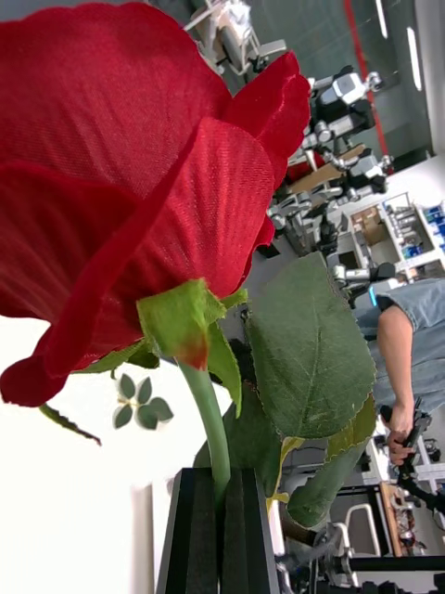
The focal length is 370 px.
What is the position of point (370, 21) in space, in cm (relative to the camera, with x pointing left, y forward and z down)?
(-212.0, 508.6, -390.1)

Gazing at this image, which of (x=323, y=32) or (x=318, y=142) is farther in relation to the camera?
(x=323, y=32)

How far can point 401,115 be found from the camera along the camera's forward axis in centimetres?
590.5

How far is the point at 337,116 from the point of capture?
230.7 cm

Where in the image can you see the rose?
(130, 177)

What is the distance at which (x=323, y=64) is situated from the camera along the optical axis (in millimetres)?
5723

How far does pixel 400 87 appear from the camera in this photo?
560.3cm

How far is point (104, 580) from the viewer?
48.8 centimetres

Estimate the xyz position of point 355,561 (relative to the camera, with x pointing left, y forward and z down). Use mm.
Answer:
(-378, 1008, 743)

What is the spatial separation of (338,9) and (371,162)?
3165mm

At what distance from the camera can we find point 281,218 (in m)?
4.127

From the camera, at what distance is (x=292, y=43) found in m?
5.471

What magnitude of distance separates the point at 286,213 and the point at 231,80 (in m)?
2.299

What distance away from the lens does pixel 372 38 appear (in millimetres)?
5231

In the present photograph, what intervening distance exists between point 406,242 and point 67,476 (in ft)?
21.118

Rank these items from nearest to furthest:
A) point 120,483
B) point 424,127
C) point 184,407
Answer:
point 120,483, point 184,407, point 424,127

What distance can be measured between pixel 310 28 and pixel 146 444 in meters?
6.419

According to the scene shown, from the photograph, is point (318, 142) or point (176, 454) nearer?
point (176, 454)
